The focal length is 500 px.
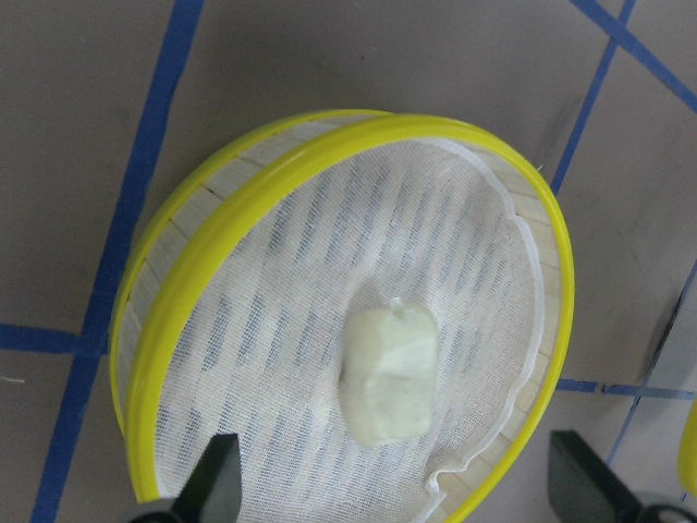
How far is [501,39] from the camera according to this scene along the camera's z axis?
26.8 cm

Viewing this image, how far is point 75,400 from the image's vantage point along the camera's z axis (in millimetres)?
209

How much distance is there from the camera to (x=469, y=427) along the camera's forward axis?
0.965ft

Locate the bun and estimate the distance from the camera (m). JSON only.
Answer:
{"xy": [386, 371], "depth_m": 0.260}

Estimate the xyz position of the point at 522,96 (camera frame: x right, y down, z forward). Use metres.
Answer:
(0.097, -0.094, 0.288)

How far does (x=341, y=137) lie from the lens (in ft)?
0.556

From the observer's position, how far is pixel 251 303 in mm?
205

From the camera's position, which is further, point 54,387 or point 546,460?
point 546,460

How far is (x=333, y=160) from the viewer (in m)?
0.167

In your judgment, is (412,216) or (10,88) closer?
(10,88)

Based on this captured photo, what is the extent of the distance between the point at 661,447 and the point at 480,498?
0.390m

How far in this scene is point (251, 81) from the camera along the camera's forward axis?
0.679ft

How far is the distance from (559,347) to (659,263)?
0.218 m

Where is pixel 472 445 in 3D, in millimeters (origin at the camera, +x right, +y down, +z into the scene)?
(69, 107, 292)

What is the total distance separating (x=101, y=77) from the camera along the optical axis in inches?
7.09

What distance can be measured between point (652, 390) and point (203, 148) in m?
0.489

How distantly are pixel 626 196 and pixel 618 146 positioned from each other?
0.144ft

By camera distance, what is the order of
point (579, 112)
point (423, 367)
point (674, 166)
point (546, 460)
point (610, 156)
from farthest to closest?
point (546, 460), point (674, 166), point (610, 156), point (579, 112), point (423, 367)
